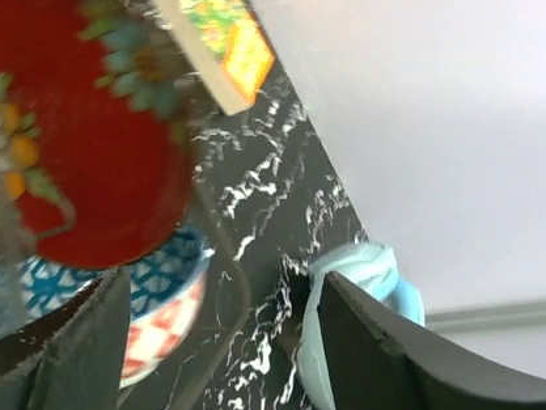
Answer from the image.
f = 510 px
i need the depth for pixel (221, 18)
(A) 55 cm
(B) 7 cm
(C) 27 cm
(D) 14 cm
A

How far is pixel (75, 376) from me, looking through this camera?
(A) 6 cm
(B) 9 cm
B

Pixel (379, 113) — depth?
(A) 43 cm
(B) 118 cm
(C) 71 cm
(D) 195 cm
C

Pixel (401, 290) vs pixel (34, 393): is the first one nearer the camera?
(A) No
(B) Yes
A

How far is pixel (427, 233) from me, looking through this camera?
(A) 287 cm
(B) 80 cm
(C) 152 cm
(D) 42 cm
B

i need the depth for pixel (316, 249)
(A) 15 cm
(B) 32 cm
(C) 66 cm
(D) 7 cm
C

